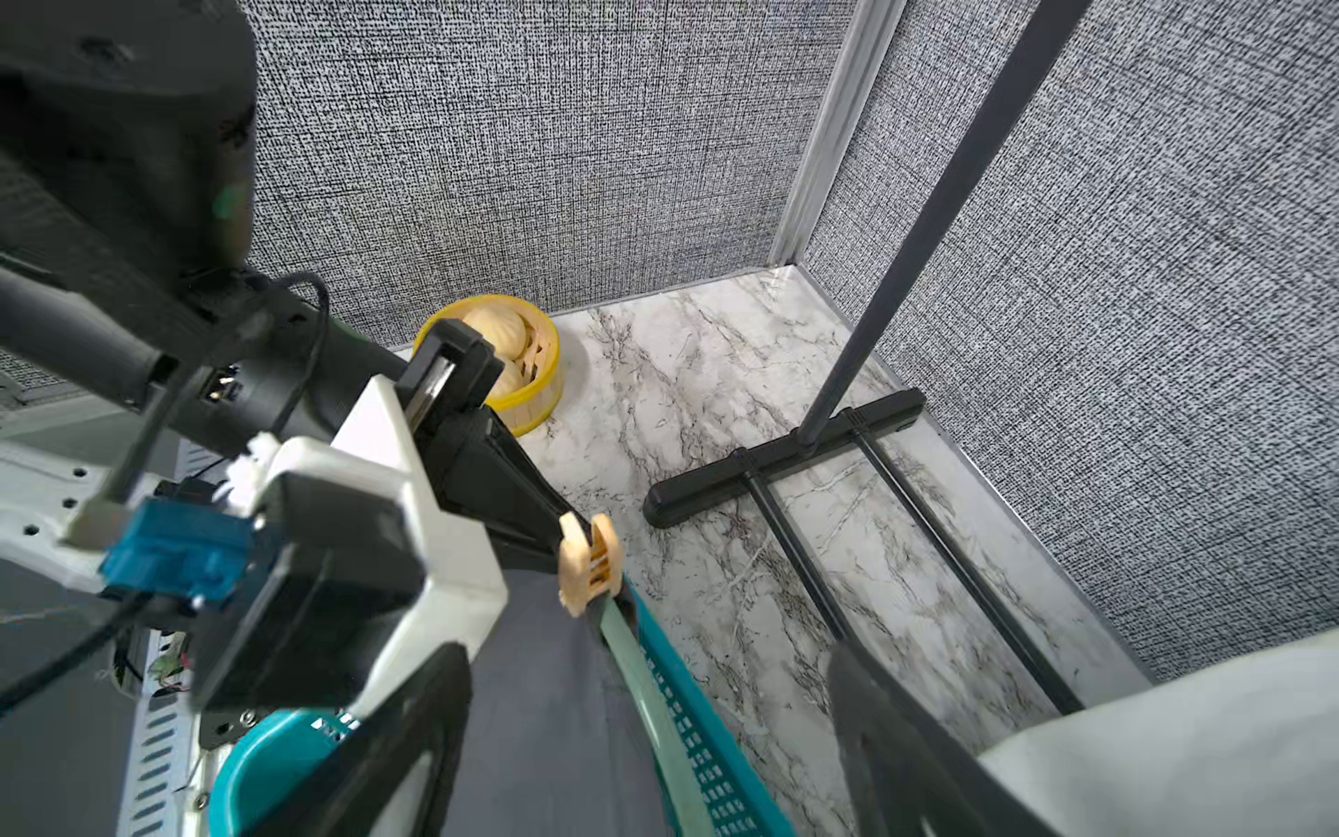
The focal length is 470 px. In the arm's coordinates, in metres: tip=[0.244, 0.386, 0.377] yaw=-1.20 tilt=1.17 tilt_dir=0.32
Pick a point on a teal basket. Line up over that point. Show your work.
Teal basket: pixel (741, 806)
Spot straight below the gripper: (597, 792)
Offset right in the picture ≈ 0.089 m
Offset up in the picture ≈ -0.010 m
Picture right, in the arm's axes = (cos(yaw), sin(yaw)) = (cos(-1.20), sin(-1.20)) = (0.362, -0.932)
Picture up, in the arm's axes = (-sin(yaw), cos(yaw)) = (0.932, 0.362)
Move = offset right × picture right + offset up × picture up = 0.089 × (0.362, -0.932) + (-0.010) × (0.932, 0.362) = (0.023, -0.087) m
New position = tip + move = (0.244, 0.386) + (0.023, -0.087) = (0.267, 0.299) m
Distance to move = √(0.023² + (-0.087)²) = 0.090 m
Lined up already (within 0.02 m)? 0.090 ≥ 0.02, so no
